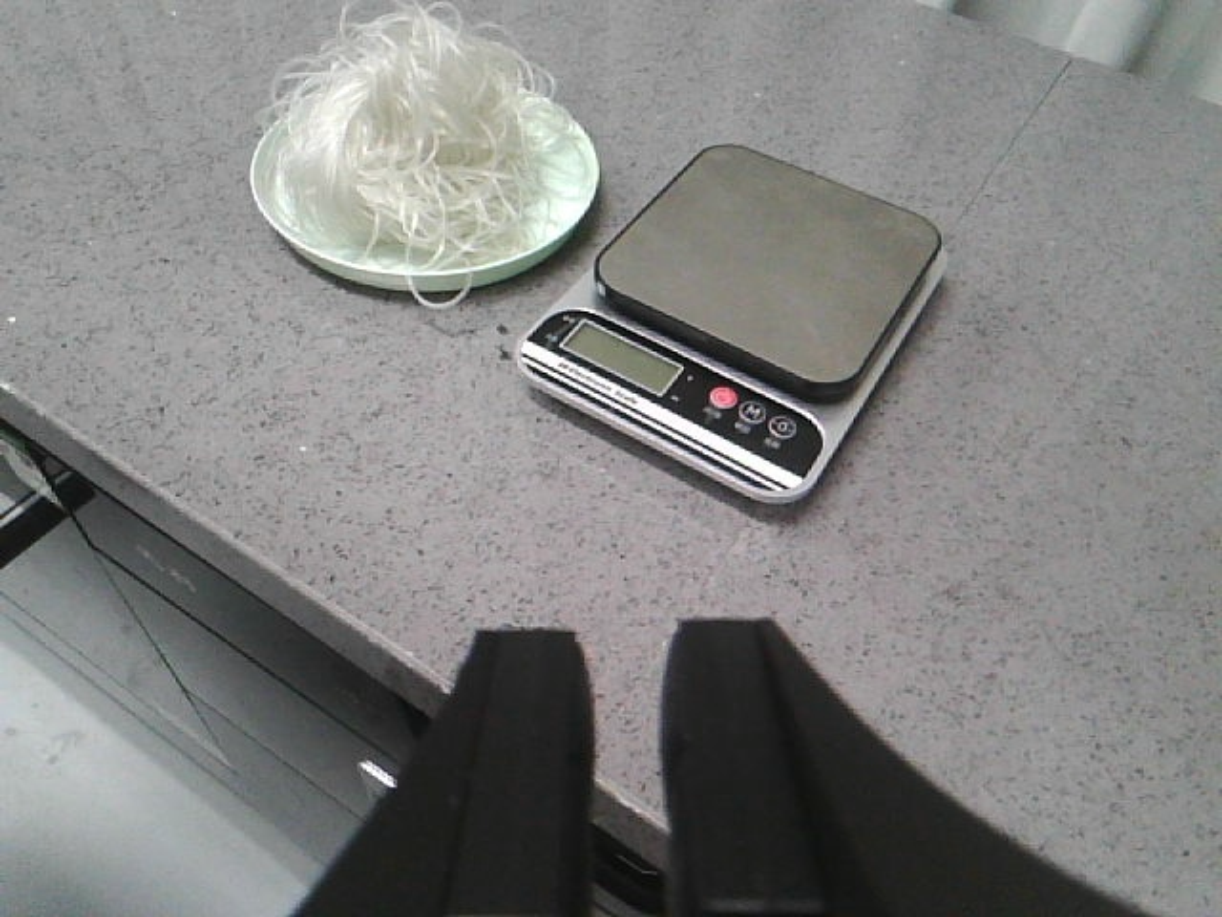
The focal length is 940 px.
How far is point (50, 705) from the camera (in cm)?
118.6
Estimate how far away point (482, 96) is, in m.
0.475
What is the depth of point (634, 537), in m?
0.389
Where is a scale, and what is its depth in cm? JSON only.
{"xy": [732, 333], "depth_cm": 42.0}
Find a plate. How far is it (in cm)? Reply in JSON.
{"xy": [569, 163], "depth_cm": 53.0}
